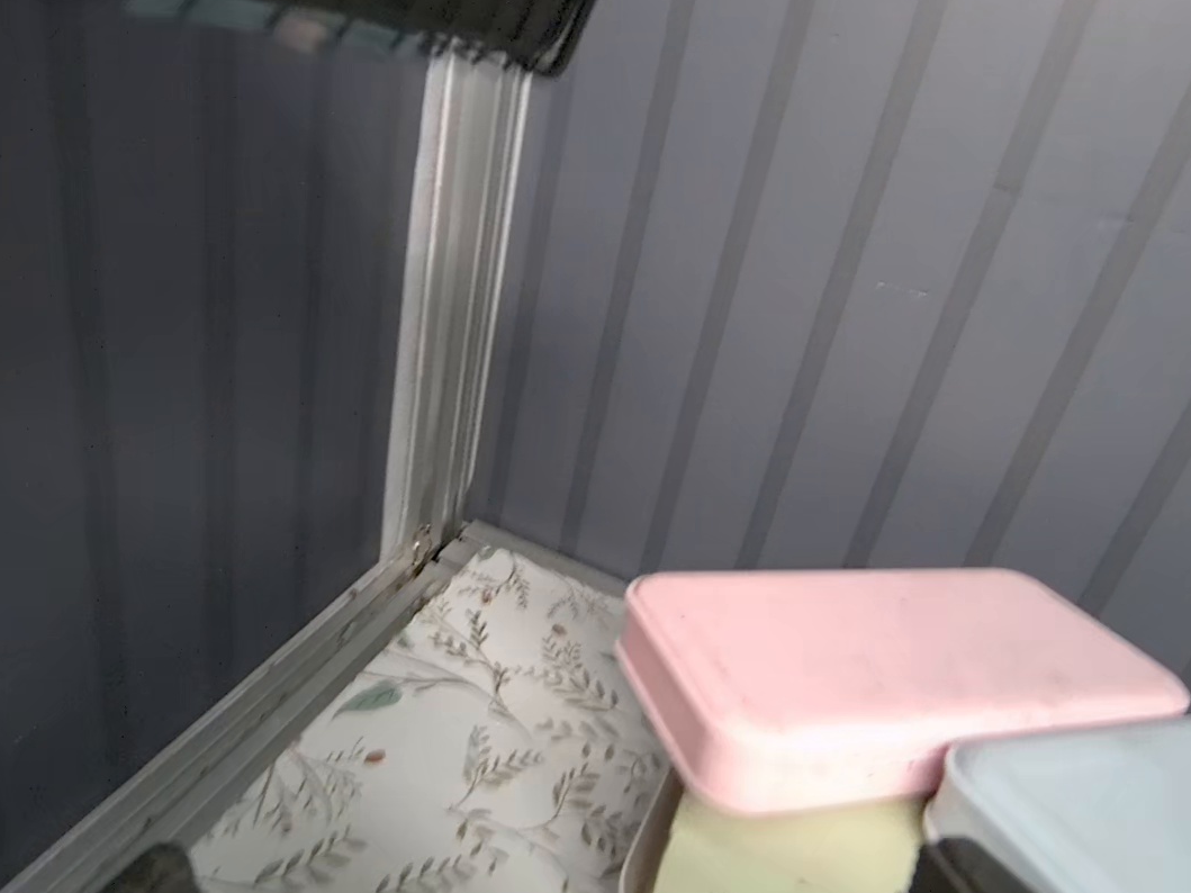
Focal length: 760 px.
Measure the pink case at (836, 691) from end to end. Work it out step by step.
Physical span ≈ 19.4 cm
Opposite edges: (636, 694), (1185, 686)
Span in the image = √((1185 - 636)² + (694 - 686)²) = 549 px
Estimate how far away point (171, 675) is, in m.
0.346
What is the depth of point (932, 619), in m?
0.274
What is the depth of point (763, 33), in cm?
38.0
